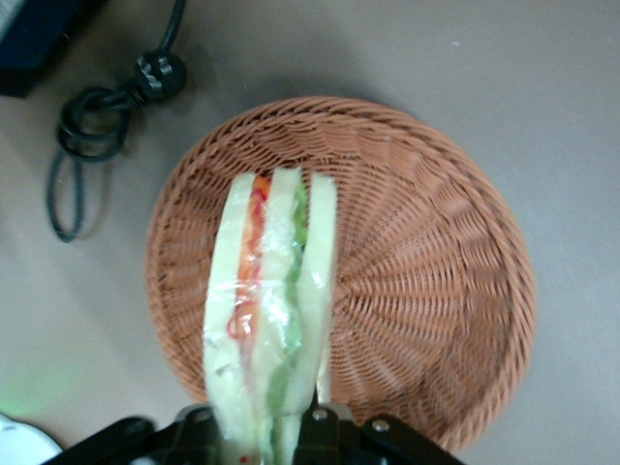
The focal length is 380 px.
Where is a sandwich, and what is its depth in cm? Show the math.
Location: (272, 291)
Opposite edges: (204, 312), (331, 320)
Size in pixels = √((331 − 204)² + (320 − 312)²) = 127 px
True size ≈ 4.1 cm
Depth = focal length × true size / size in pixels = 380 × 4.1 / 127 = 12.3 cm
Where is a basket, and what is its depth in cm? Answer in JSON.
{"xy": [425, 281], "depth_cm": 28.8}
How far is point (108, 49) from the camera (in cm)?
33.2
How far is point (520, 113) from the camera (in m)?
0.259
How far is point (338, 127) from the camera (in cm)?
25.0
